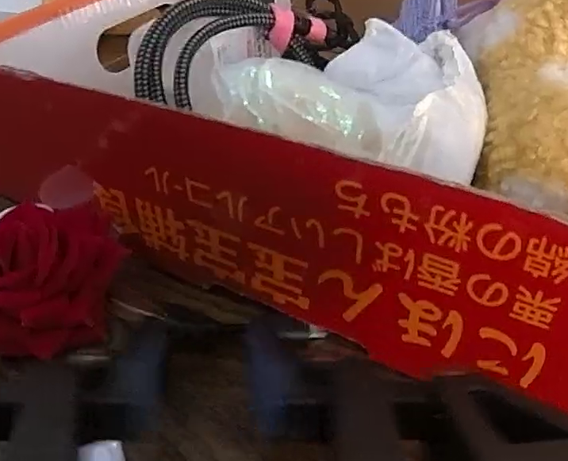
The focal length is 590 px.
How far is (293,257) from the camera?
0.537 ft

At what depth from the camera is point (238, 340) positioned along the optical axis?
0.184m

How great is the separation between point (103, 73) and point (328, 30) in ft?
0.385

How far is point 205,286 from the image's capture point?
0.202 metres

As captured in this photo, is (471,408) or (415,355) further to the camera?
(415,355)

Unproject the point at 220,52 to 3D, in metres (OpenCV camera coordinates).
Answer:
(-0.024, -0.071, 0.228)

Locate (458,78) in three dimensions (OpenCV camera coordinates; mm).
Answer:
(56, -46, 175)

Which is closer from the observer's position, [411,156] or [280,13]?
[411,156]

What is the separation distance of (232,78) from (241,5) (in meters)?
0.089

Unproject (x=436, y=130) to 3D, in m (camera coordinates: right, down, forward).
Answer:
(0.045, -0.029, 0.168)

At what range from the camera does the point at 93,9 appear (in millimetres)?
273

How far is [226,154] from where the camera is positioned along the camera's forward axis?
153 millimetres

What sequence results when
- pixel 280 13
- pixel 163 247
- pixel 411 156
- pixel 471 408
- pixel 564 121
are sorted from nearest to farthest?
pixel 471 408
pixel 564 121
pixel 411 156
pixel 163 247
pixel 280 13

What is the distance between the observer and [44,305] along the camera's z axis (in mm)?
163

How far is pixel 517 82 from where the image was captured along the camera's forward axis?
0.538 feet

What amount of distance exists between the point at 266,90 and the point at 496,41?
8.2 centimetres

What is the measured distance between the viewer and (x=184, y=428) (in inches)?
6.24

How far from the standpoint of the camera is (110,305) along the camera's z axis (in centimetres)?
19.6

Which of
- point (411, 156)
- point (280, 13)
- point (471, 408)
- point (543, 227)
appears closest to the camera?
point (471, 408)

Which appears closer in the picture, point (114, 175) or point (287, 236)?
point (287, 236)

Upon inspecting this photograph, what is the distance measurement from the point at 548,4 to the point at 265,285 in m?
0.130

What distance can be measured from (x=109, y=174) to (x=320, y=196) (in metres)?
0.079
